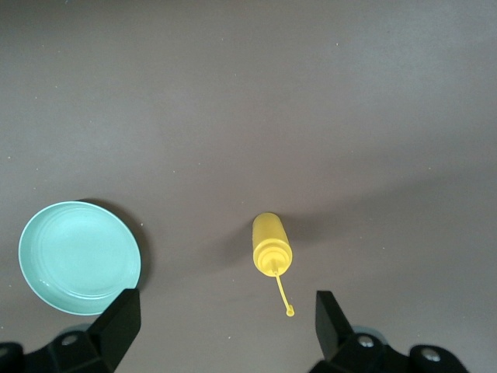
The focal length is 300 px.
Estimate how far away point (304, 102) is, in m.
0.46
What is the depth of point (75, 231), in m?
0.50
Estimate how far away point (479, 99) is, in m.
0.46
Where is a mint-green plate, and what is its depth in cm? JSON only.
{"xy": [80, 252], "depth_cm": 50.6}
